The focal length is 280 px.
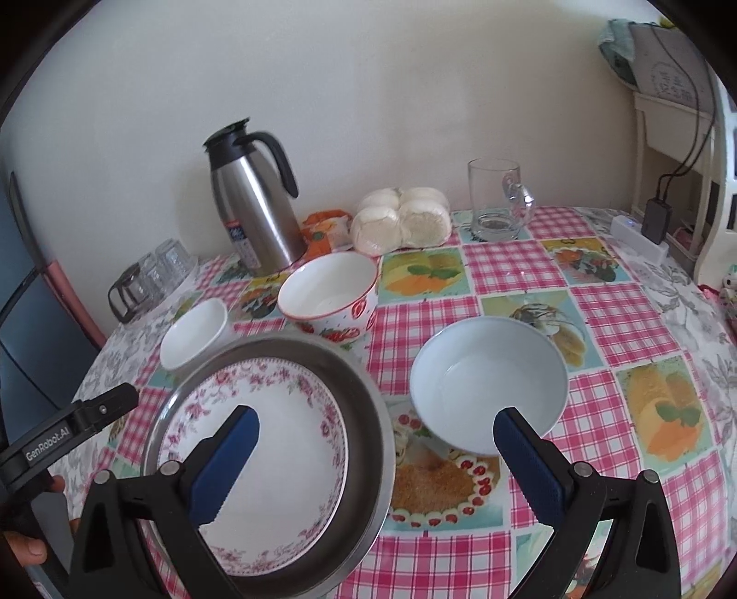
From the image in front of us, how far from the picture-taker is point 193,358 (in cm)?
26.1

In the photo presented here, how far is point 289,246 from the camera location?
0.468 meters

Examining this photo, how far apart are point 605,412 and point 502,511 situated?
0.125 metres

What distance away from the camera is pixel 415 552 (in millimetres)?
149

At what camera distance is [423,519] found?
0.543ft

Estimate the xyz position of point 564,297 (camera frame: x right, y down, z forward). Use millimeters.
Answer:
(223, -31, 276)

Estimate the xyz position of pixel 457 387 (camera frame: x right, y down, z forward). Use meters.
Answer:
(0.066, 0.049, 0.212)

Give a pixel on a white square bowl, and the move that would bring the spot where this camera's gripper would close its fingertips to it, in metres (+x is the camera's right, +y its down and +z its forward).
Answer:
[196,332], offset (-0.251, -0.026, 0.214)

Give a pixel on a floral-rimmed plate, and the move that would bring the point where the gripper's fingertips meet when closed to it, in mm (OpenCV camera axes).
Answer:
(272,447), offset (-84, 64, 77)

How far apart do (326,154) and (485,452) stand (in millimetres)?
544

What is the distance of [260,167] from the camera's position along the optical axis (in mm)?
382

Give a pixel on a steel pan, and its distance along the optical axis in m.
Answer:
(369, 443), 0.167 m

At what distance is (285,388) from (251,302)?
242 mm

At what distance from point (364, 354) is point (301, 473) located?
142mm

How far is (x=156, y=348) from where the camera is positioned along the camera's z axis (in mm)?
407

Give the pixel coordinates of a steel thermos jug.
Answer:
[254,203]

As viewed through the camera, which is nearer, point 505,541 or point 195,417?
point 505,541

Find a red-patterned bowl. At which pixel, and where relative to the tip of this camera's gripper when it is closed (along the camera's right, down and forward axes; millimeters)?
[327,293], offset (-59, -76, 223)

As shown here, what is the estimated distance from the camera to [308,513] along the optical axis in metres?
0.156

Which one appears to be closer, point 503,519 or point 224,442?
point 224,442

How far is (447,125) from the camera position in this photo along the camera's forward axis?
410 millimetres

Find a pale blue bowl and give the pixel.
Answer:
[488, 383]

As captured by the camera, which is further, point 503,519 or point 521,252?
point 521,252
